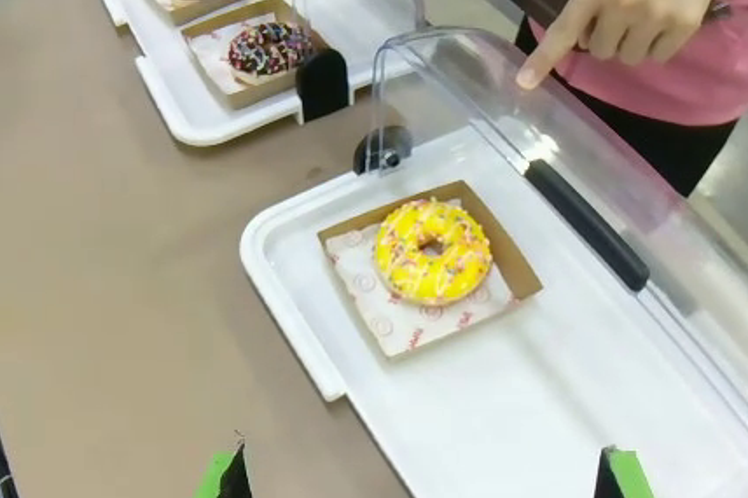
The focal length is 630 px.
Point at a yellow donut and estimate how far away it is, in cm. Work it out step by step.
Pixel: (434, 259)
Opposite edges: (391, 213), (470, 292)
Size in the image = √((470 - 391)² + (292 - 213)²) = 112 px
Physical size ≈ 9.4 cm
Distance = focal length · physical size / size in the image = 630 · 9.4 / 112 = 52.9 cm
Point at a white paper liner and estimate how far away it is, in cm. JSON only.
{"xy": [399, 324], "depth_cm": 50.4}
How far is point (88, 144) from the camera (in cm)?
60.1
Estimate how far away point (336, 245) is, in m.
0.533
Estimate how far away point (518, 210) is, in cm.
57.5
